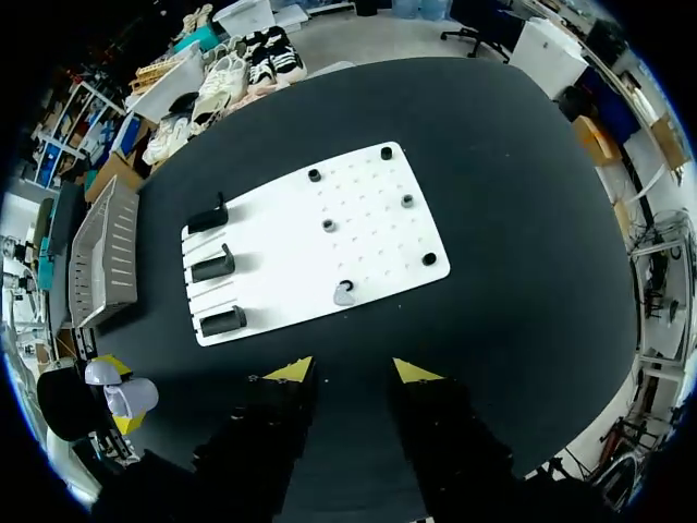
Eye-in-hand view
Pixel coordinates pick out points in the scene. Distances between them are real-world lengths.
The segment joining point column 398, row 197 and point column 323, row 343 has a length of 16.4 centimetres.
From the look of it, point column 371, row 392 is 21.1 centimetres from the camera.
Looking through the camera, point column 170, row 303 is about 25.0 centimetres away.
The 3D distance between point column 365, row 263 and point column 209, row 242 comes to 19.0 centimetres.
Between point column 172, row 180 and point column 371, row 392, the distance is 43.3 centimetres.
